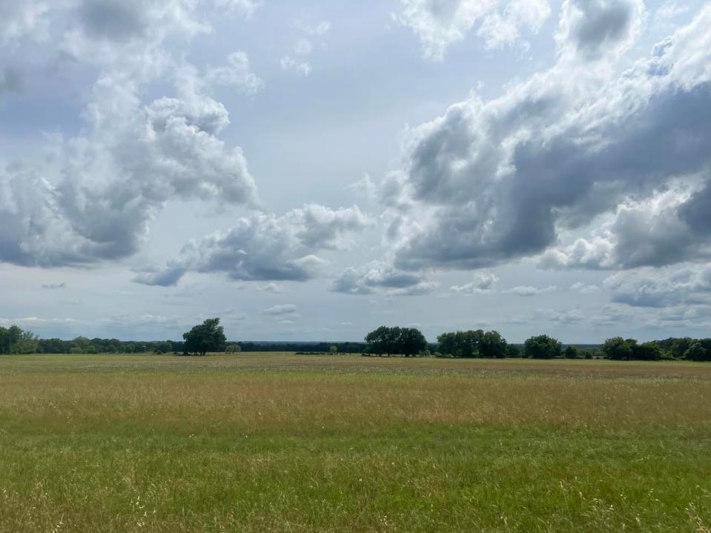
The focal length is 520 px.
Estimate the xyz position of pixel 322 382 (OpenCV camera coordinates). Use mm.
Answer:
(-2509, 8781, 39057)

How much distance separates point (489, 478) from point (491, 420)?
9885 millimetres

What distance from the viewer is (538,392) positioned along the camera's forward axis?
30768 mm

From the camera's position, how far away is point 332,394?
29.1m

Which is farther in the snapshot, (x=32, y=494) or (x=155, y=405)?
(x=155, y=405)

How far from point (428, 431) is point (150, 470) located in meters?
9.73

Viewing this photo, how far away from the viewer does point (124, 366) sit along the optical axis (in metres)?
74.4

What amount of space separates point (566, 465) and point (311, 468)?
5772 mm

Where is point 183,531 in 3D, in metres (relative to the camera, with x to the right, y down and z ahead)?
(-2.54, 3.91, 7.67)

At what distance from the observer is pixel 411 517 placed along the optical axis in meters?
8.21

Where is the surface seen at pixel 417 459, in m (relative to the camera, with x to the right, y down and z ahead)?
(1.49, 4.67, 12.56)

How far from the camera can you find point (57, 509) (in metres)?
8.59

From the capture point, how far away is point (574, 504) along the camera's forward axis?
8.76 meters

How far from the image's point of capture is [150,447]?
49.1ft

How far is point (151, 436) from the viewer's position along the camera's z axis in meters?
17.2

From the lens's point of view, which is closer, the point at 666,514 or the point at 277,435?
the point at 666,514

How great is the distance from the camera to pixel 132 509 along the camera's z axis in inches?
343

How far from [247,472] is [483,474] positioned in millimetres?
5041

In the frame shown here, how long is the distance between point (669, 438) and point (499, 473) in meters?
9.48

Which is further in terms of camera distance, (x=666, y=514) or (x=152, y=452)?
(x=152, y=452)

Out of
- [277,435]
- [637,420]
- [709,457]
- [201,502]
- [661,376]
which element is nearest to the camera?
[201,502]

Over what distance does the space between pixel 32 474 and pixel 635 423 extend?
780 inches

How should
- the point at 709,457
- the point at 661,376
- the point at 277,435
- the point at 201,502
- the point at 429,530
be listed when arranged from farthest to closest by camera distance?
1. the point at 661,376
2. the point at 277,435
3. the point at 709,457
4. the point at 201,502
5. the point at 429,530
